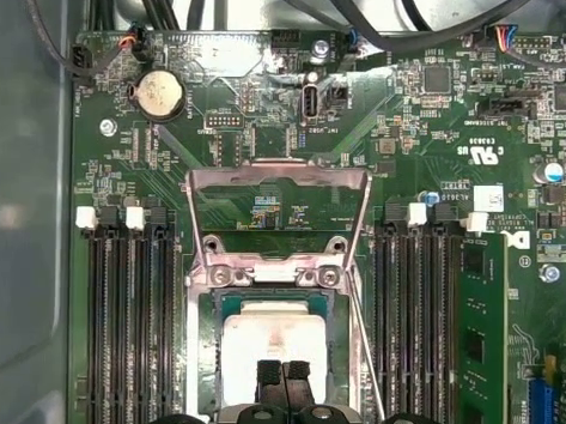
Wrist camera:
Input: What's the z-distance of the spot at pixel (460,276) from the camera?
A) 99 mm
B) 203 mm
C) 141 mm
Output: B)
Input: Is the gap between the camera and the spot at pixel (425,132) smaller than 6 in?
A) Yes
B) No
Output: B)
